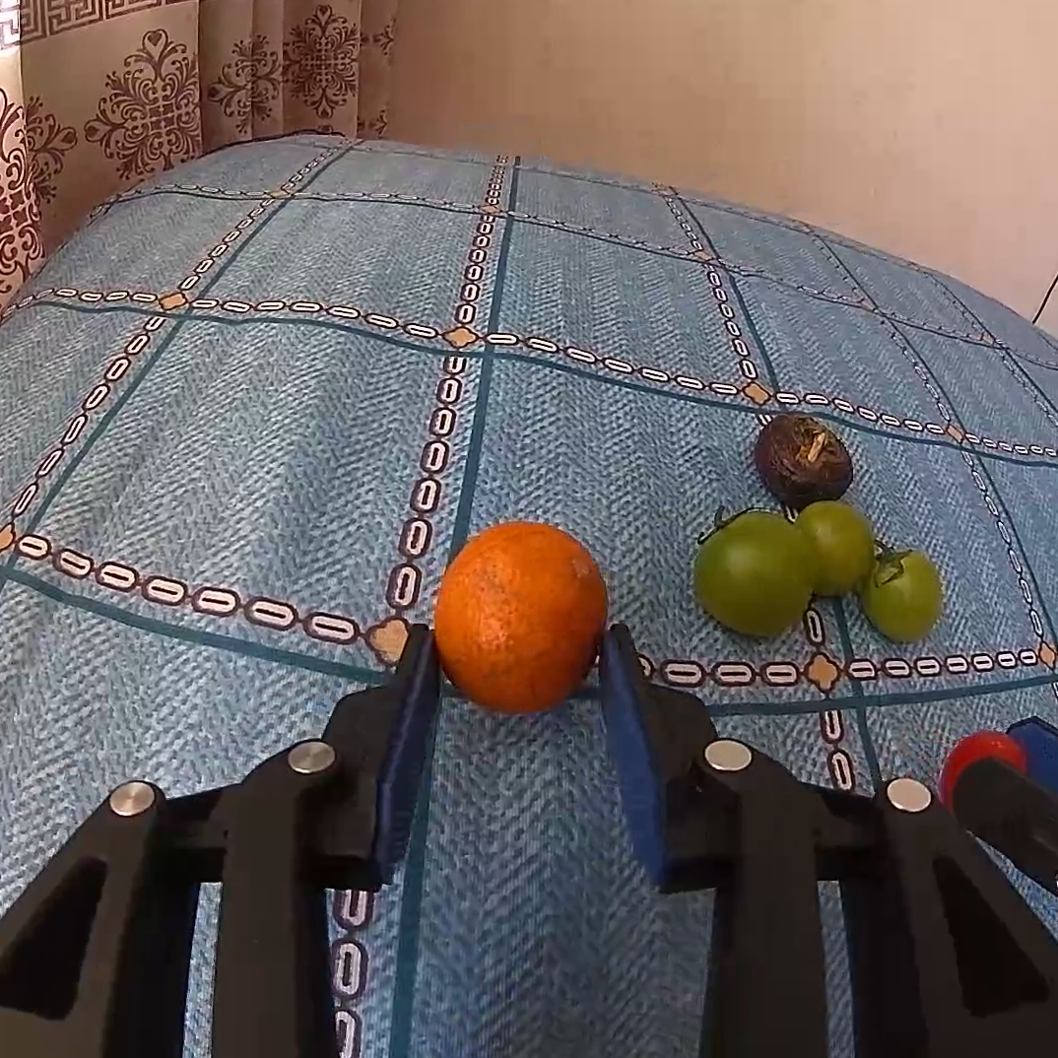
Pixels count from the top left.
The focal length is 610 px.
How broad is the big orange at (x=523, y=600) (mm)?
Approximately 32 millimeters

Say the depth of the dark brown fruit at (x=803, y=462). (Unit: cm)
Approximately 19 centimeters

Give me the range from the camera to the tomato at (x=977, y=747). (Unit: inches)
Approximately 4 inches

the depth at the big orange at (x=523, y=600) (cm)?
Approximately 11 centimeters

